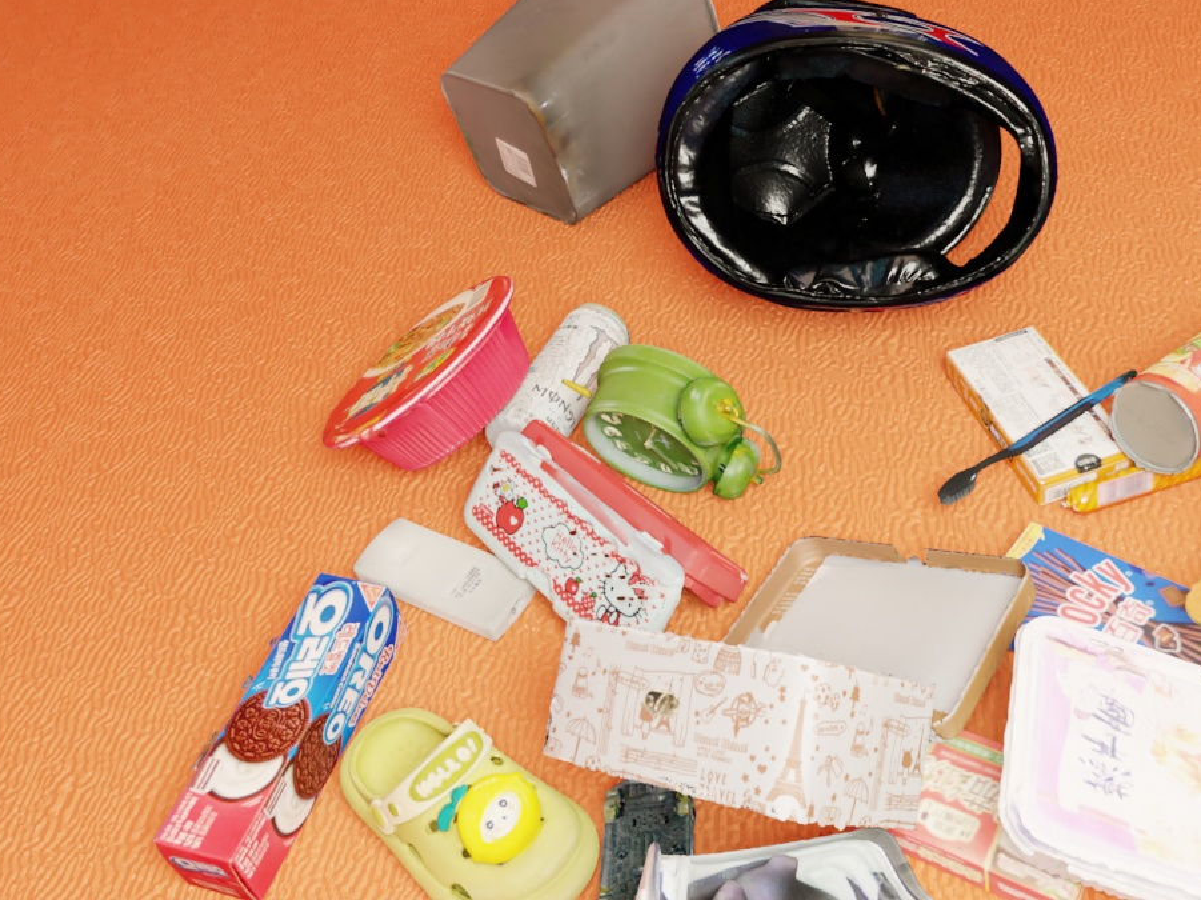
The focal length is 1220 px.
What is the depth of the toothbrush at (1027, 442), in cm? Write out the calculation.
Edge pixels: (939, 498), (1132, 370)
Actual span parallel to the image plane ≈ 16.2 cm
Apparent span = √((1132 - 939)² + (498 - 370)²) = 232 px
Distance = focal length × actual span / apparent span = 1220 × 16.2 / 232 = 85.2 cm
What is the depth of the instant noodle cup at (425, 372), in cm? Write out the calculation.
Edge pixels: (325, 445), (510, 278)
Actual span parallel to the image plane ≈ 19.5 cm
Apparent span = √((510 - 325)² + (445 - 278)²) = 249 px
Distance = focal length × actual span / apparent span = 1220 × 19.5 / 249 = 95.5 cm
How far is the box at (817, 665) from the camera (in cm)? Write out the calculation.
Edge pixels: (560, 652), (982, 696)
Actual span parallel to the image plane ≈ 24.3 cm
Apparent span = √((982 - 560)² + (696 - 652)²) = 424 px
Distance = focal length × actual span / apparent span = 1220 × 24.3 / 424 = 69.9 cm
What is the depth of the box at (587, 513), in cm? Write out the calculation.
Edge pixels: (499, 434), (722, 603)
Actual span parallel to the image plane ≈ 19.3 cm
Apparent span = √((722 - 499)² + (603 - 434)²) = 280 px
Distance = focal length × actual span / apparent span = 1220 × 19.3 / 280 = 84.1 cm
